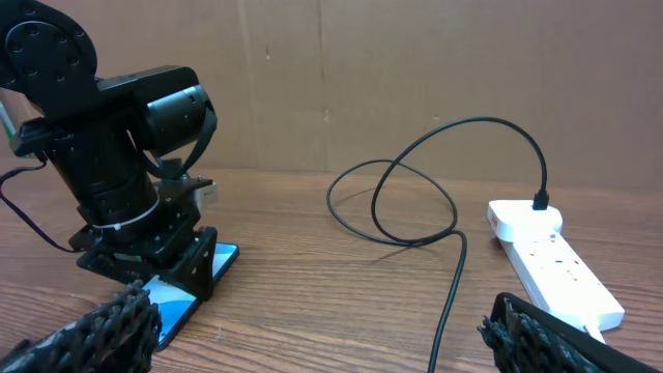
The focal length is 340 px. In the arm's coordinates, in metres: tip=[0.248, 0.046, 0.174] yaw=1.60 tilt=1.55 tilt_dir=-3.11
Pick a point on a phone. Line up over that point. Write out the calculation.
Phone: at (171, 308)
Spot straight below the gripper: below the picture
Offset right in the picture ≈ -0.165 m
Offset up in the picture ≈ 0.175 m
Picture right, in the arm's axes = (cos(yaw), sin(yaw)) = (cos(1.60), sin(1.60)) = (-0.029, 1.000)
Picture up, in the arm's axes = (-sin(yaw), cos(yaw)) = (-1.000, -0.029)
Move = offset right × picture right + offset up × picture up = -0.165 × (-0.029, 1.000) + 0.175 × (-1.000, -0.029) = (-0.170, -0.170) m
New position = tip + move = (0.248, 0.046) + (-0.170, -0.170) = (0.078, -0.124) m
Length of the move = √((-0.170)² + (-0.170)²) = 0.240 m
Lined up already (within 0.02 m)? 0.240 ≥ 0.02, so no
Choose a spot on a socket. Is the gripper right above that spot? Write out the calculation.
Socket: at (559, 271)
Spot straight below the gripper: below the picture
Offset right in the picture ≈ 0.215 m
Offset up in the picture ≈ 0.184 m
Picture right, in the arm's axes = (cos(yaw), sin(yaw)) = (cos(1.60), sin(1.60)) = (-0.029, 1.000)
Picture up, in the arm's axes = (-sin(yaw), cos(yaw)) = (-1.000, -0.029)
Move = offset right × picture right + offset up × picture up = 0.215 × (-0.029, 1.000) + 0.184 × (-1.000, -0.029) = (-0.190, 0.210) m
New position = tip + move = (0.248, 0.046) + (-0.190, 0.210) = (0.058, 0.256) m
Length of the move = √((-0.190)² + 0.210²) = 0.283 m
Lined up (within 0.02 m)? 0.283 ≥ 0.02, so no
